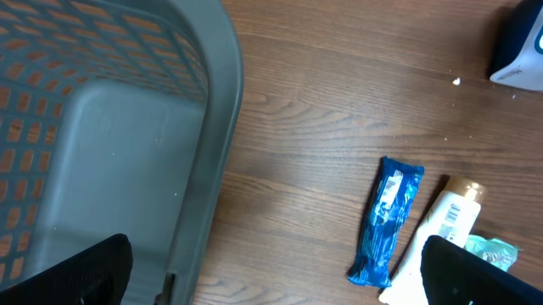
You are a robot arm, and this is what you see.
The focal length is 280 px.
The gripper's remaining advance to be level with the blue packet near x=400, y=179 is 10.2 in.
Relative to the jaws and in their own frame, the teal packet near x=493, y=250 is 12.0 in right, 8.5 in down and 8.3 in forward.
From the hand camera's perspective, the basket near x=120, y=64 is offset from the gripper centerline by 1.0 in up.
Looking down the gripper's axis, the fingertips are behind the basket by 10.0 in.
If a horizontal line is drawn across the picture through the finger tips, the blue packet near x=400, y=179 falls above it.
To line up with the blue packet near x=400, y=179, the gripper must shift right.
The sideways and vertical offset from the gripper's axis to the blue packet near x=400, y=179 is 7.0 in right and 5.1 in down.
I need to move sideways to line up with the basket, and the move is 6.9 in left.
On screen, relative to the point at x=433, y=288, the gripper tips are higher.
